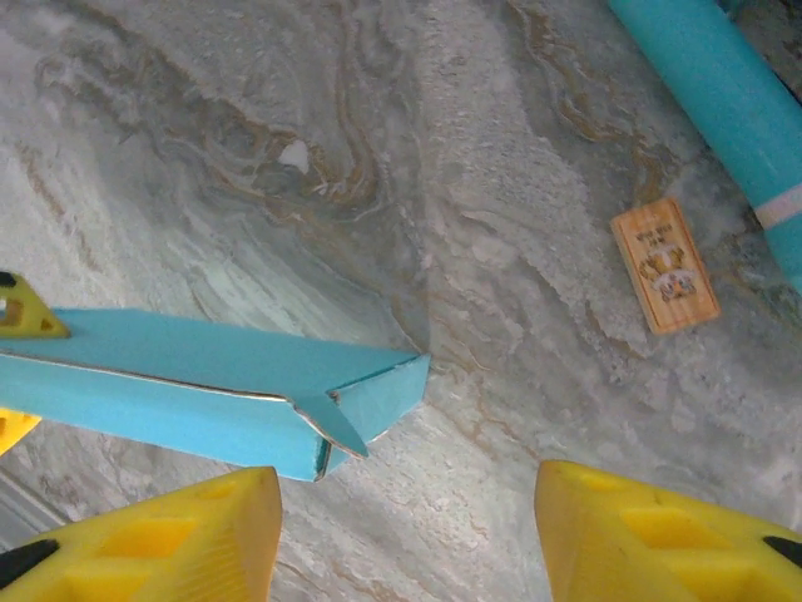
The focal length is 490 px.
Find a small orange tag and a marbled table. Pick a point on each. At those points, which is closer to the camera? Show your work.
Small orange tag: pixel (666, 266), depth: about 22.9 cm
Marbled table: pixel (188, 162), depth: about 31.8 cm
Comparison: 22.9 < 31.8
Answer: small orange tag
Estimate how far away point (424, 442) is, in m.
0.273
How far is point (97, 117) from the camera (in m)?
0.339
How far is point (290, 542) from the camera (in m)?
0.294
